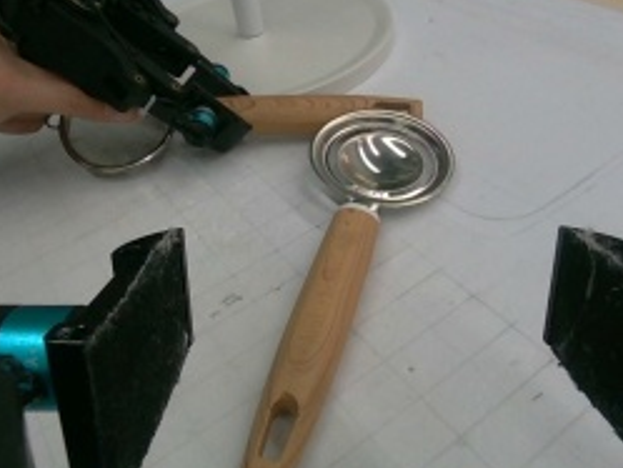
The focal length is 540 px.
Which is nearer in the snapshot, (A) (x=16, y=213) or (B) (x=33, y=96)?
(B) (x=33, y=96)

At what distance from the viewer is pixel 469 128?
0.300m

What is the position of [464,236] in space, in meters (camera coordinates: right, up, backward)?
(0.068, -0.001, -0.242)

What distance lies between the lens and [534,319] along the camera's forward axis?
20.7 cm

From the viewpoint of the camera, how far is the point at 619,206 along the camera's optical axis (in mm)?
242

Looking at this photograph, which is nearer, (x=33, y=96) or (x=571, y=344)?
(x=571, y=344)

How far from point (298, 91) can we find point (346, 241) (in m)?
0.144

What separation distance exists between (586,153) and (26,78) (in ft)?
0.897

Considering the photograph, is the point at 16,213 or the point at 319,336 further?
the point at 16,213

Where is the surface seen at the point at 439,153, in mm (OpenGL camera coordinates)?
(63, 39, -268)

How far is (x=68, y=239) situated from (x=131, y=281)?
22.2cm

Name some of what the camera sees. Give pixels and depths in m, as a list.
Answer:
- spoon (346, 281): 0.212 m

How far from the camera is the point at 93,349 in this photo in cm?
6.7

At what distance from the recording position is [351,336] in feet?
0.698

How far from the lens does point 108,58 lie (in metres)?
0.244

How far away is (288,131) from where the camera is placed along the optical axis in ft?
1.007

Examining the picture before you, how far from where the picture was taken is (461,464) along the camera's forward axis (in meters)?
0.172

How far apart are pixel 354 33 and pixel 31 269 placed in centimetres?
25.4
